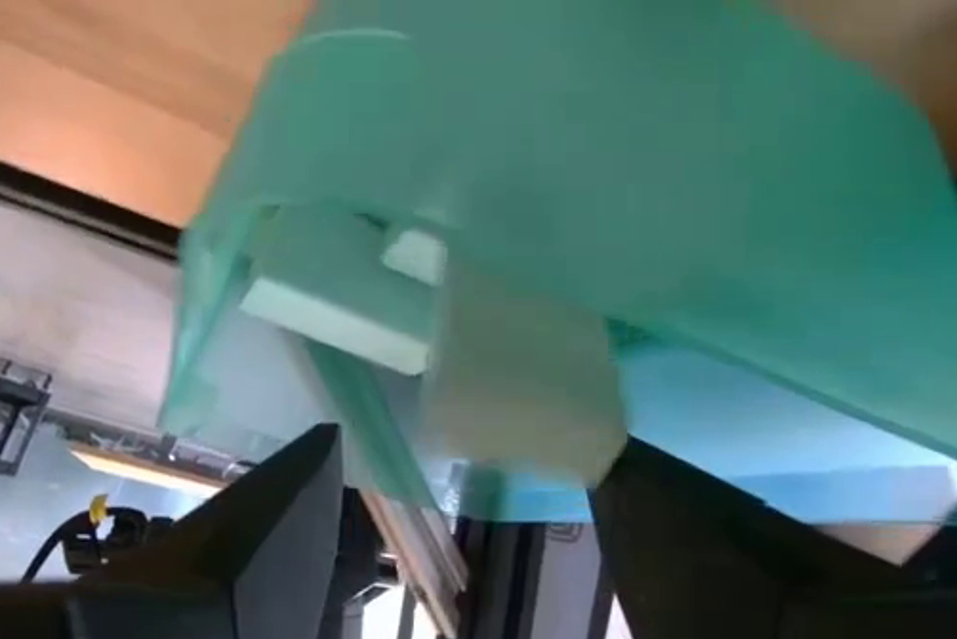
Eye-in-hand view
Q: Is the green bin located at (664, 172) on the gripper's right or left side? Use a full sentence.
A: For alignment with the green bin located at (664, 172), the direction of travel is right.
